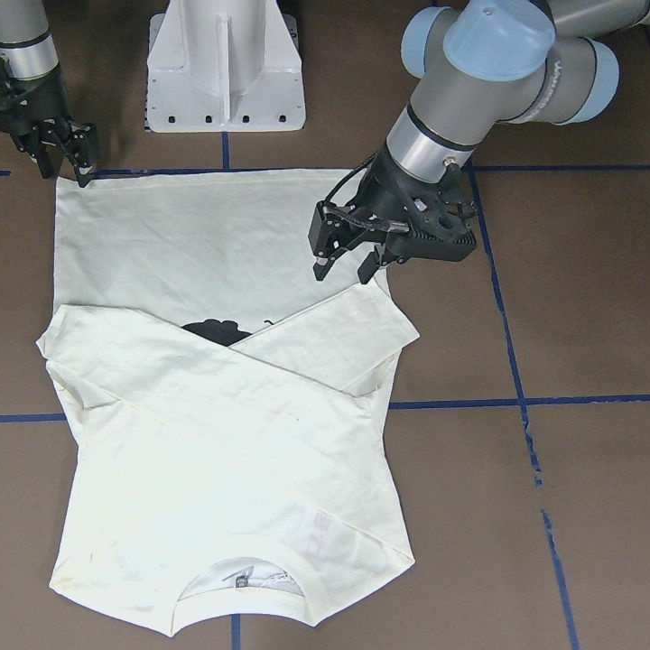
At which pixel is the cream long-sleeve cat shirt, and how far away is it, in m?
(223, 431), 0.816 m
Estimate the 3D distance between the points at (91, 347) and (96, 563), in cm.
28.0
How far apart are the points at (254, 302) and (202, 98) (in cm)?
38.6
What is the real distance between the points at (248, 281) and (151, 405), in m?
0.23
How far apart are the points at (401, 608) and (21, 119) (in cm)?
75.9
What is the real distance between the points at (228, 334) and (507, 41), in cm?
52.3
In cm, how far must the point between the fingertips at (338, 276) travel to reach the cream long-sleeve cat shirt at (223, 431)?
25.5
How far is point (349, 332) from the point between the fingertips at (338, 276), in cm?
16.6
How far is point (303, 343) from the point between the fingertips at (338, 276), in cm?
16.6
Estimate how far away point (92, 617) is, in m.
0.72
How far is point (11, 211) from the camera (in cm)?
95.3
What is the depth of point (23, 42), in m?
0.76
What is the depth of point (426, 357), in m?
0.88
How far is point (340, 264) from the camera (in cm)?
93.2
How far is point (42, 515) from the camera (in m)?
0.77
